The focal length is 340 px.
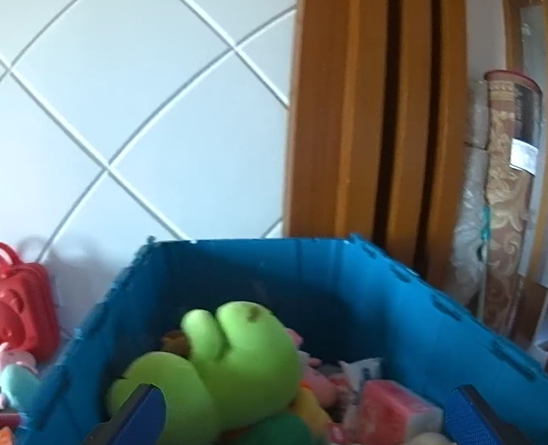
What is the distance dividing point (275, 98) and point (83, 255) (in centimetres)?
62.1

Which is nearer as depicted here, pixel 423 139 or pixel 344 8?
pixel 344 8

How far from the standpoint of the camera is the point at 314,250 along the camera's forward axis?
0.66 m

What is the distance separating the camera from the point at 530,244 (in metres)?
0.99

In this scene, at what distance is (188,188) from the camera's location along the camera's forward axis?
2.700 ft

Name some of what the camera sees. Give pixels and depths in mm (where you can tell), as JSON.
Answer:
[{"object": "pink tissue pack", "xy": [390, 412], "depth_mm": 324}, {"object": "red bear-faced case", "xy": [0, 319]}, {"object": "big green frog plush", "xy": [225, 378], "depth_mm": 291}]

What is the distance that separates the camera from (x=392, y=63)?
77.7cm

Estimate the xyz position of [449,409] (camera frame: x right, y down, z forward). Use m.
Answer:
(0.058, 0.060, 0.090)

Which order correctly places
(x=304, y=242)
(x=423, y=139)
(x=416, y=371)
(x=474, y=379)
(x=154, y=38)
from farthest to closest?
(x=423, y=139), (x=154, y=38), (x=304, y=242), (x=416, y=371), (x=474, y=379)

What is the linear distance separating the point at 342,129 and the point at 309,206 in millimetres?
202

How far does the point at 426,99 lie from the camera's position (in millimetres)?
787

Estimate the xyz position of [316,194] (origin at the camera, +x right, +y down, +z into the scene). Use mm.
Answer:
(99, -67, 799)

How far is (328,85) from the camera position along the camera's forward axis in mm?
754

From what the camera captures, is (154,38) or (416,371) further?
(154,38)

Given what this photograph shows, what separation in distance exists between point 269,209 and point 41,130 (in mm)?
638

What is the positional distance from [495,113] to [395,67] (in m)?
0.40

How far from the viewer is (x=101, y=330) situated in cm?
29.1

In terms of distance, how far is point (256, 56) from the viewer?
0.80 metres
